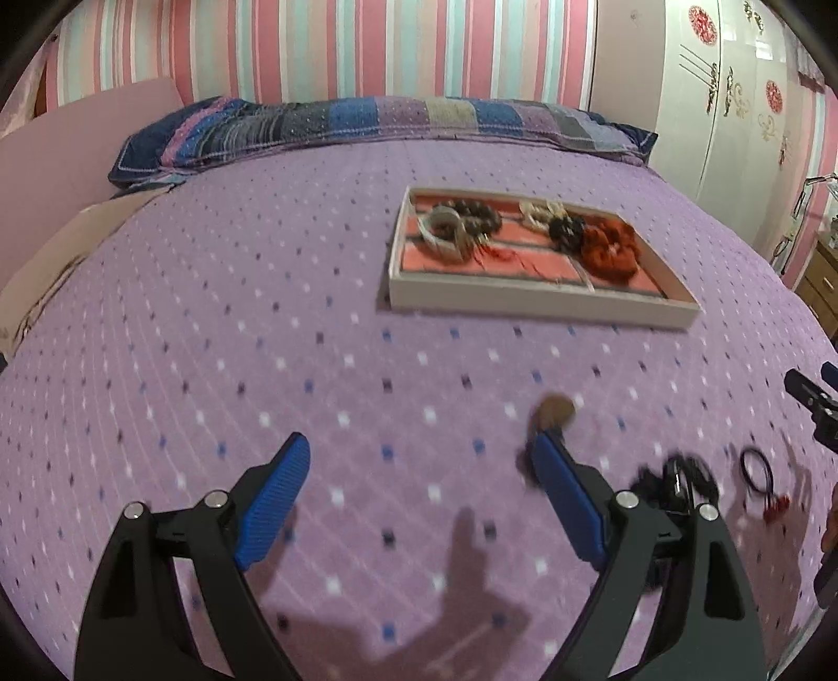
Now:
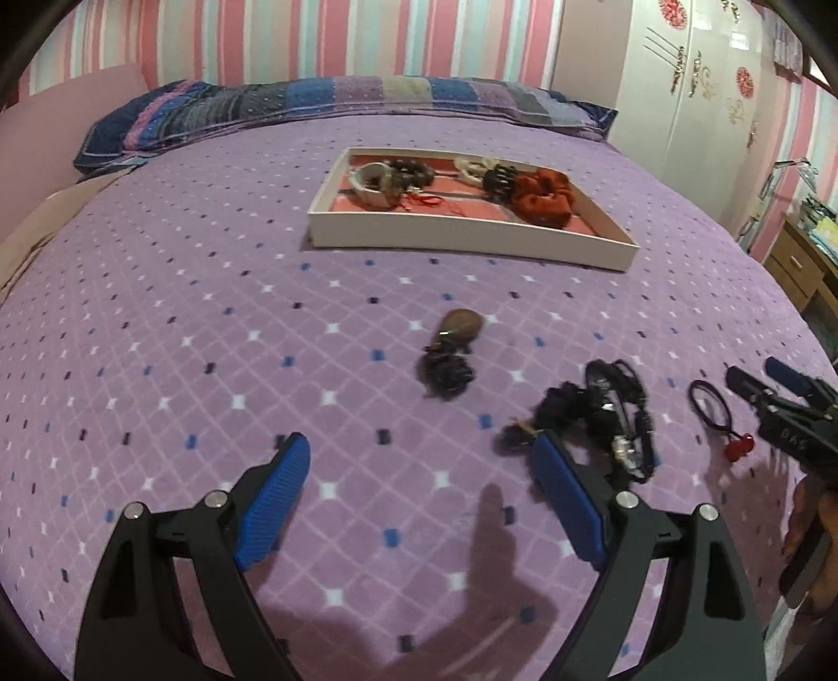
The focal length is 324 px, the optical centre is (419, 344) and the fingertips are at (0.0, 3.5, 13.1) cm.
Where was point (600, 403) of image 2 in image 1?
[673, 486]
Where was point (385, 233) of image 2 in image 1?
[467, 297]
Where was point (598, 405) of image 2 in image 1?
[673, 493]
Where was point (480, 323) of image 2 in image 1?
[572, 409]
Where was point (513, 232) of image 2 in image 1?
[593, 300]
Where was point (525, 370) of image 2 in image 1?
[610, 455]
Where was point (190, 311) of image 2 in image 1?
[262, 381]
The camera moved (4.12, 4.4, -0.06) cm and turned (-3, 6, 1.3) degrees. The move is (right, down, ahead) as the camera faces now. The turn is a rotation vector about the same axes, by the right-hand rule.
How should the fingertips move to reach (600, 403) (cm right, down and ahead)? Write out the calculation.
Same point in image 1: (673, 486)
Lens distortion: too large to triangulate
Depth by eye ≈ 15.1 cm
Right of the camera ≈ 9.6 cm
Down from the camera ≈ 3.1 cm
Offset = (right, down, depth) - fingertips = (9.6, 3.1, 15.1) - (0.0, 3.5, 13.1) = (9.6, -0.4, 2.0) cm
Is that point where the fingertips would close? no
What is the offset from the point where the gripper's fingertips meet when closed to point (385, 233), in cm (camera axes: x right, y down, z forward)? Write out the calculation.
Same point in image 1: (467, 297)
Lens distortion: too large to triangulate
Depth by eye ≈ 26.3 cm
Right of the camera ≈ -2.9 cm
Down from the camera ≈ -9.4 cm
Offset = (right, down, depth) - fingertips = (-2.9, -9.4, 26.3) - (0.0, 3.5, 13.1) = (-2.9, -12.9, 13.2) cm
Is that point where the fingertips would close? no
